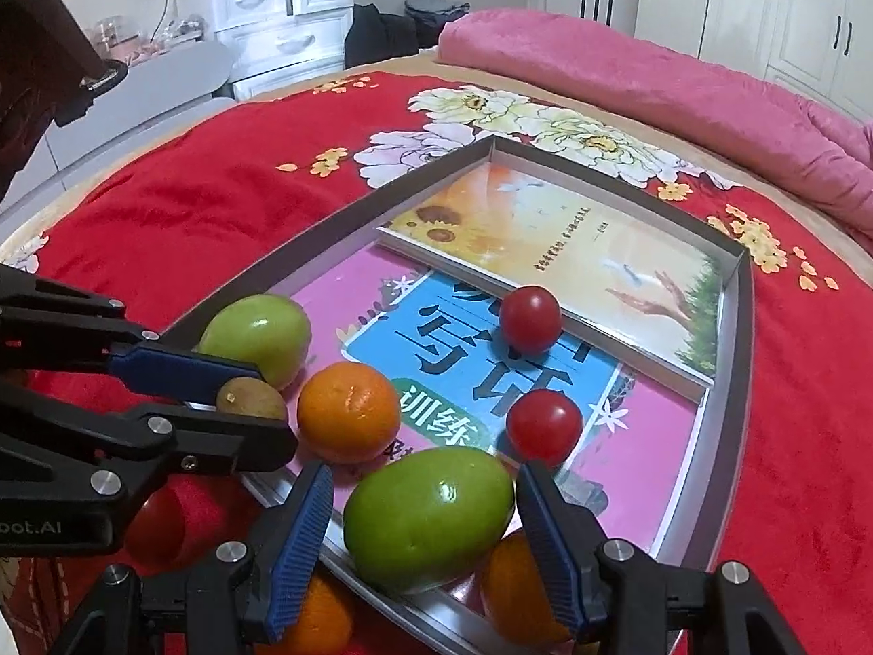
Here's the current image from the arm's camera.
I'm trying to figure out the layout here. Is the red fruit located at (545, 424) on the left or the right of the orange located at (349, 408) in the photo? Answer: right
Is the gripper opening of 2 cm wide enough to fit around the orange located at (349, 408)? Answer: no
